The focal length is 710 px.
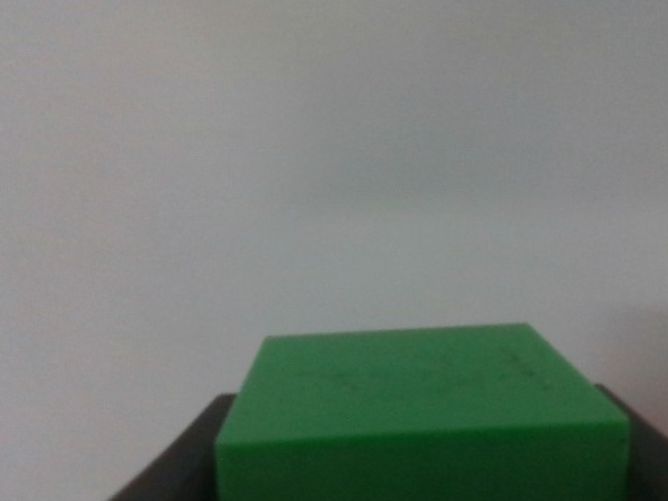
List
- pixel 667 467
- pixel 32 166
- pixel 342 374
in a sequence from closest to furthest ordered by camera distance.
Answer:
1. pixel 667 467
2. pixel 342 374
3. pixel 32 166

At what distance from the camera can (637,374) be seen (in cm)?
22.7

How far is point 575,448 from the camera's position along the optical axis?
0.098m

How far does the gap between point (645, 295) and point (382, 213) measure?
90 millimetres

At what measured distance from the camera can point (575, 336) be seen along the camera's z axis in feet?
0.743

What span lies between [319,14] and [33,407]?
0.475ft

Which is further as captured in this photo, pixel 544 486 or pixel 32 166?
pixel 32 166

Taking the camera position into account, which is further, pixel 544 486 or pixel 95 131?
pixel 95 131

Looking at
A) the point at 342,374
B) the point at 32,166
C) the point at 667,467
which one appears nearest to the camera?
the point at 667,467

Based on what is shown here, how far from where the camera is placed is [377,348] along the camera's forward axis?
16.0 centimetres

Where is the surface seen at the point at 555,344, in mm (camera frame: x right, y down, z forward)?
(72, 30, 226)

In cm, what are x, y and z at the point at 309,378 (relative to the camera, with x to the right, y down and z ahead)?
(-0.4, 2.3, 13.0)

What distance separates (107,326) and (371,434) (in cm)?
14.2

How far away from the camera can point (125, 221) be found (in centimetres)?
21.8

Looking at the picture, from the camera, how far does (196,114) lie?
0.710ft

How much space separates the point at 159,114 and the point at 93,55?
0.079 ft

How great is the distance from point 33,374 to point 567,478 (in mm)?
172

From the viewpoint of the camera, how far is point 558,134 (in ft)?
0.730

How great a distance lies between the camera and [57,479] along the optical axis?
8.76 inches

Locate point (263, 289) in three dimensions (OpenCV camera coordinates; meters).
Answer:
(-0.021, 0.012, 0.221)

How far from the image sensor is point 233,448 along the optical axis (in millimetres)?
96

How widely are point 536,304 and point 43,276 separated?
0.151 m
